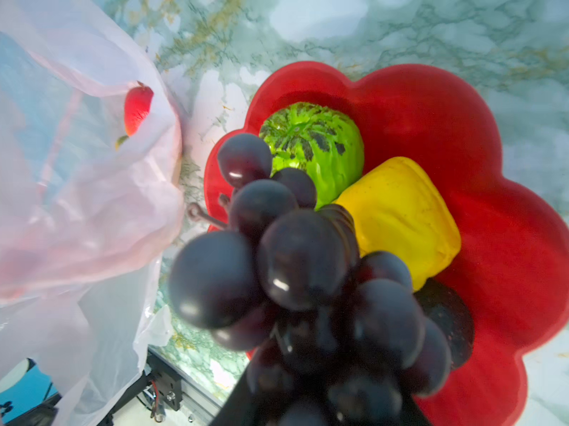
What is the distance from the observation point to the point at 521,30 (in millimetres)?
115

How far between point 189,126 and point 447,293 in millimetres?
298

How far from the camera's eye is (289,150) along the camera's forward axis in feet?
0.449

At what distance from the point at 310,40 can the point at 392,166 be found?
0.130 meters

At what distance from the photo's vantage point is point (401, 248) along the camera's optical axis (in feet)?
0.378

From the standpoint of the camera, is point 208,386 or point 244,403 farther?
point 208,386

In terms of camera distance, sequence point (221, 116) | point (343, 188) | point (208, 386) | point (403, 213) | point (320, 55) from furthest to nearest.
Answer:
point (208, 386) → point (221, 116) → point (320, 55) → point (343, 188) → point (403, 213)

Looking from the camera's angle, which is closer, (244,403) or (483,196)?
(244,403)

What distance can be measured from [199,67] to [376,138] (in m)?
0.215

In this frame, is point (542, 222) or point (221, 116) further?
point (221, 116)

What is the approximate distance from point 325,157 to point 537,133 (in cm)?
12.6

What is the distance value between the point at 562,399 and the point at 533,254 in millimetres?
124

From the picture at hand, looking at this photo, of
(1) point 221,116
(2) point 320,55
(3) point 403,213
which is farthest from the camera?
(1) point 221,116

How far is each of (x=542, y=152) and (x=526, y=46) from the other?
58 millimetres

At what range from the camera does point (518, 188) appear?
0.096 metres

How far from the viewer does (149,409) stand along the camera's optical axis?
1.738 feet

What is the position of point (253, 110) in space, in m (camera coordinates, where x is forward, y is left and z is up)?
(0.174, 0.021, 0.069)

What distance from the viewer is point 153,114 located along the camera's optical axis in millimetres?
242

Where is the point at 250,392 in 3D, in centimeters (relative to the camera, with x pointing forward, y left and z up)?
(6.9, 0.9, -4.6)

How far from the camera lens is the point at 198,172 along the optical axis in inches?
11.85

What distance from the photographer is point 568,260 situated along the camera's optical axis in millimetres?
90

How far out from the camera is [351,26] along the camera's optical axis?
0.553 feet

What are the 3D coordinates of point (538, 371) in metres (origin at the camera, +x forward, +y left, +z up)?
(0.143, -0.174, -0.103)
